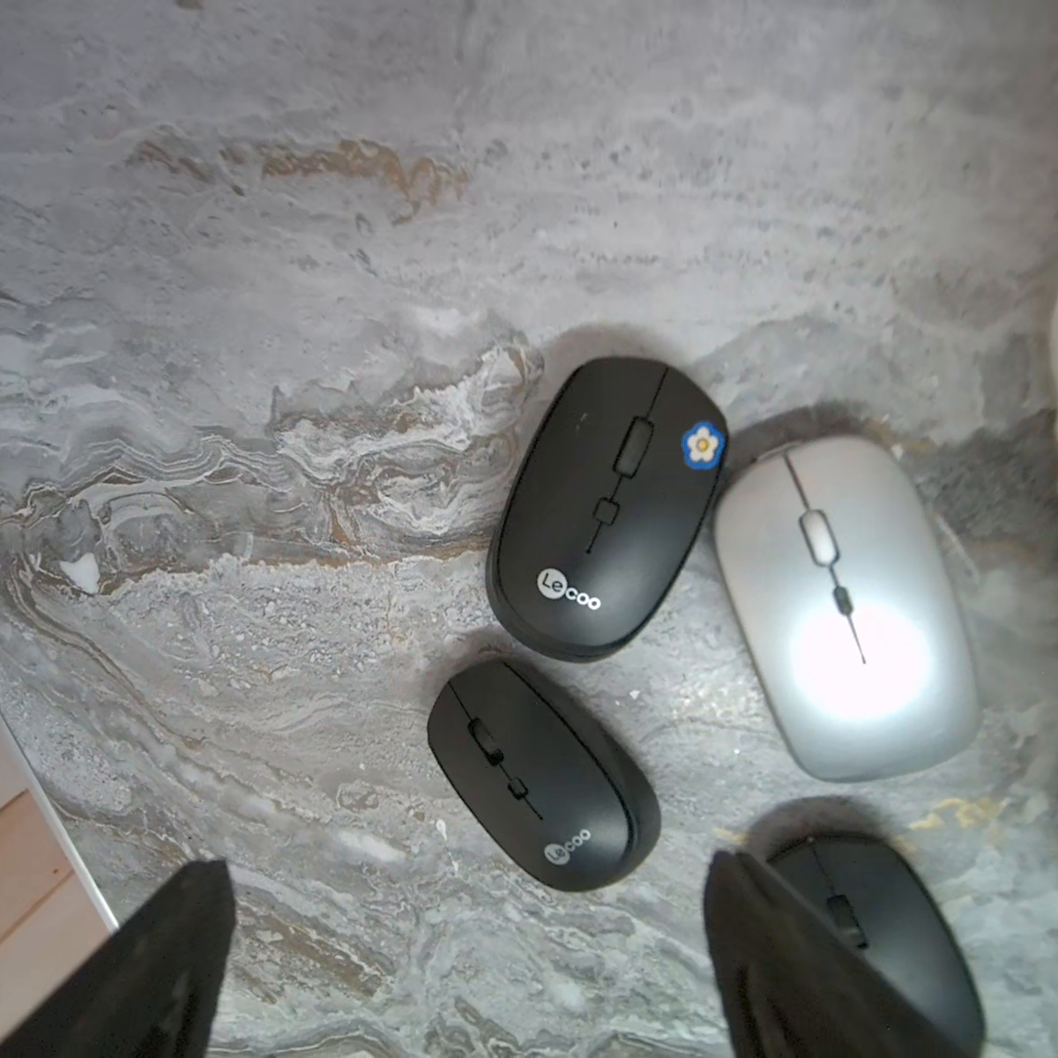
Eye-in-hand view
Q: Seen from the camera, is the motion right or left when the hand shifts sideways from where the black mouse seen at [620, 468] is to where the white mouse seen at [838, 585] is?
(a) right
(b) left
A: (a) right
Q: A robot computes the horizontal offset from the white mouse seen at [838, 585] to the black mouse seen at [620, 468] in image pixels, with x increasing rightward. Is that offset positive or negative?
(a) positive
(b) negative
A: (b) negative
